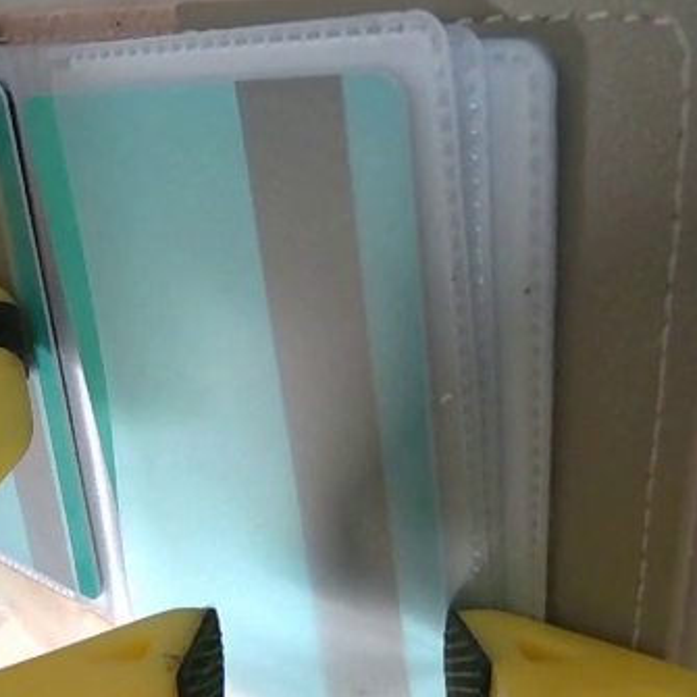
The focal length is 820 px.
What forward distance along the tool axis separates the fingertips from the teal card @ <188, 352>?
Something like 2.4 cm.

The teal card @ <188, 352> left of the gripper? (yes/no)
Yes.

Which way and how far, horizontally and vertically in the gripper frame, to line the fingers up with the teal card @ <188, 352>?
Go 1.9 cm to the left and 2.6 cm up.

